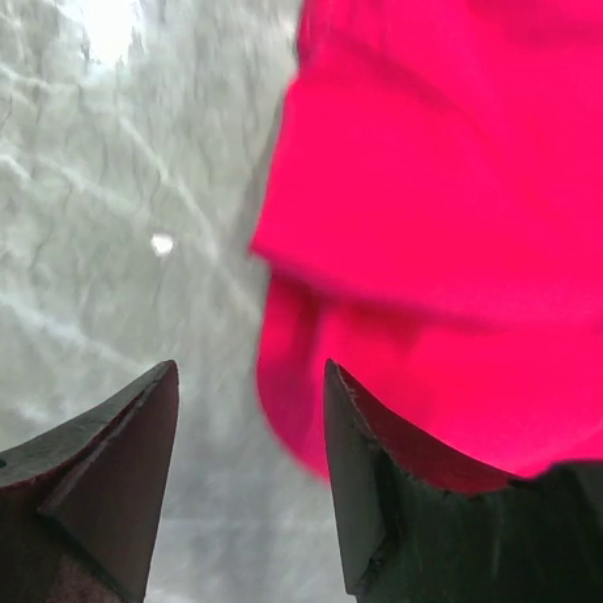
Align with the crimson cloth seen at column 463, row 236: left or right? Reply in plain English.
The answer is right.
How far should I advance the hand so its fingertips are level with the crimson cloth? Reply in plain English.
5.5 cm ahead.
